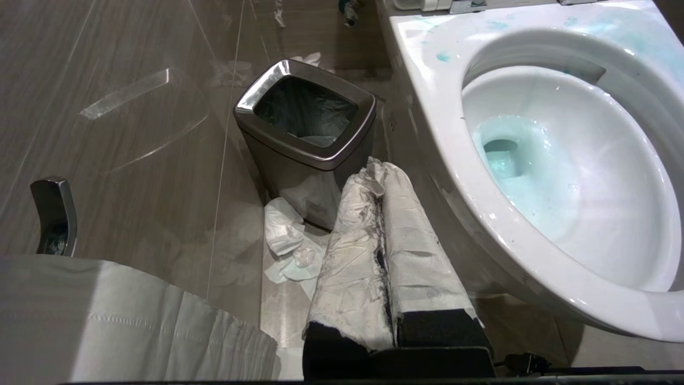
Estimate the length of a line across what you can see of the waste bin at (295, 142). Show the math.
Real span ≈ 29.9 cm
Edges: (269, 194), (331, 73)
Span in pixels = √((331 − 269)² + (194 − 73)²) = 136 px
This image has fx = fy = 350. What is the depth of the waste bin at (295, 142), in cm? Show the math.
Distance = focal length × real span ÷ span in pixels = 350 × 29.9 ÷ 136 = 76.9 cm
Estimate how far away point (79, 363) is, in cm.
13.9
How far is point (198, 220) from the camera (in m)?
0.444
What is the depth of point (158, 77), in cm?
37.6
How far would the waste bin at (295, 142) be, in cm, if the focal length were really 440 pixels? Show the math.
Distance = focal length × real span ÷ span in pixels = 440 × 29.9 ÷ 136 = 96.7 cm
